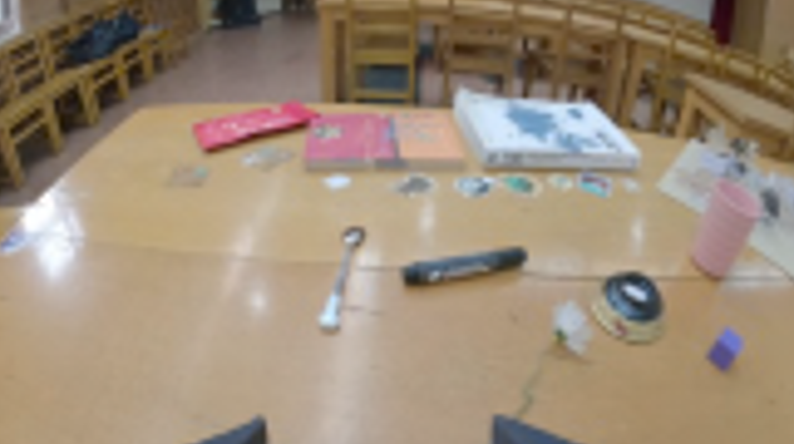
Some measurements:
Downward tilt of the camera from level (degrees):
37
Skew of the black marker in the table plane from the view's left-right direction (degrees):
14
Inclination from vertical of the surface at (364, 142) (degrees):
90
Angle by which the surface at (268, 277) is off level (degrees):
0
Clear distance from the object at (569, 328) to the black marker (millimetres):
86
